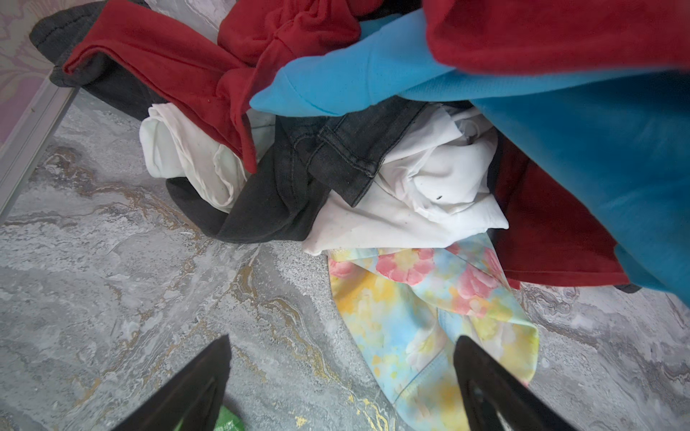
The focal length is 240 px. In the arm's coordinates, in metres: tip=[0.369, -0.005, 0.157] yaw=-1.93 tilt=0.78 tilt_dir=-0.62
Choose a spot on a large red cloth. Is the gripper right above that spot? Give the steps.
Large red cloth: pixel (209, 77)
Going straight down, the gripper lands at: (301, 314)
Gap right in the image ≈ -0.095 m
Gap up in the image ≈ 0.193 m
Image right, in the arm's axes = (cos(yaw), sin(yaw)) = (cos(-1.93), sin(-1.93)) = (-0.352, -0.936)
Image up, in the arm's axes = (-sin(yaw), cos(yaw)) = (0.936, -0.352)
Move = gap right × image right + gap up × image up = -0.095 × (-0.352, -0.936) + 0.193 × (0.936, -0.352) = (0.214, 0.021) m
Goal = tip + move = (0.369, -0.005) + (0.214, 0.021) = (0.583, 0.016) m
Length of the move = √(0.214² + 0.021²) = 0.215 m
Lined up (within 0.02 m)? 0.215 ≥ 0.02, so no
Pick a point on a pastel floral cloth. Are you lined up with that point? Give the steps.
Pastel floral cloth: pixel (413, 298)
Going straight down, the gripper lands at: (301, 314)
Gap right in the image ≈ 0.100 m
Gap up in the image ≈ 0.013 m
Image right, in the arm's axes = (cos(yaw), sin(yaw)) = (cos(-1.93), sin(-1.93)) = (-0.352, -0.936)
Image up, in the arm's axes = (-sin(yaw), cos(yaw)) = (0.936, -0.352)
Move = gap right × image right + gap up × image up = 0.100 × (-0.352, -0.936) + 0.013 × (0.936, -0.352) = (-0.023, -0.098) m
Goal = tip + move = (0.369, -0.005) + (-0.023, -0.098) = (0.346, -0.103) m
Length of the move = √((-0.023)² + (-0.098)²) = 0.101 m
Lined up (within 0.02 m)? 0.101 ≥ 0.02, so no
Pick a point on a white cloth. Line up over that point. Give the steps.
White cloth: pixel (427, 204)
Going straight down, the gripper lands at: (301, 314)
Gap right in the image ≈ 0.088 m
Gap up in the image ≈ 0.082 m
Image right, in the arm's axes = (cos(yaw), sin(yaw)) = (cos(-1.93), sin(-1.93)) = (-0.352, -0.936)
Image up, in the arm's axes = (-sin(yaw), cos(yaw)) = (0.936, -0.352)
Move = gap right × image right + gap up × image up = 0.088 × (-0.352, -0.936) + 0.082 × (0.936, -0.352) = (0.046, -0.111) m
Goal = tip + move = (0.369, -0.005) + (0.046, -0.111) = (0.415, -0.116) m
Length of the move = √(0.046² + (-0.111)²) = 0.120 m
Lined up already (within 0.02 m)? 0.120 ≥ 0.02, so no
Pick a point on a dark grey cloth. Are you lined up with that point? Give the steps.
Dark grey cloth: pixel (61, 30)
Going straight down, the gripper lands at: (301, 314)
Gap right in the image ≈ -0.230 m
Gap up in the image ≈ 0.234 m
Image right, in the arm's axes = (cos(yaw), sin(yaw)) = (cos(-1.93), sin(-1.93)) = (-0.352, -0.936)
Image up, in the arm's axes = (-sin(yaw), cos(yaw)) = (0.936, -0.352)
Move = gap right × image right + gap up × image up = -0.230 × (-0.352, -0.936) + 0.234 × (0.936, -0.352) = (0.300, 0.133) m
Goal = tip + move = (0.369, -0.005) + (0.300, 0.133) = (0.669, 0.128) m
Length of the move = √(0.300² + 0.133²) = 0.328 m
Lined up (within 0.02 m)? 0.328 ≥ 0.02, so no
